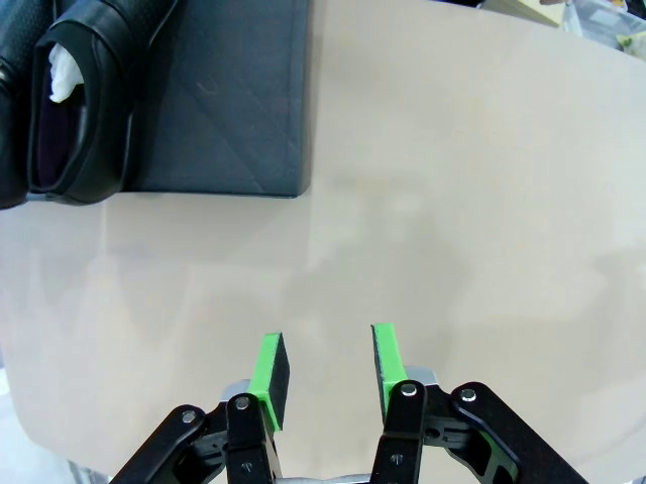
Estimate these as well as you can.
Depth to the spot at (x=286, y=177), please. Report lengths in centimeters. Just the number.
27.1
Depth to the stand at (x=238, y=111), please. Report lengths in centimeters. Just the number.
25.8
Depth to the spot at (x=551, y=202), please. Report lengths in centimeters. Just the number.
31.8
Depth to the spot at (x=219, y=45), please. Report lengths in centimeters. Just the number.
24.2
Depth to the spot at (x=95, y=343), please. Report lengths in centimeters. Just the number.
35.8
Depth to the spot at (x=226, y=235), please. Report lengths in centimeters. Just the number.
34.0
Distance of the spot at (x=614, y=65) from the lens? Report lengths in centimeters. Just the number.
29.9
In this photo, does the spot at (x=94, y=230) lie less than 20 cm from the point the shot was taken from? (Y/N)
N
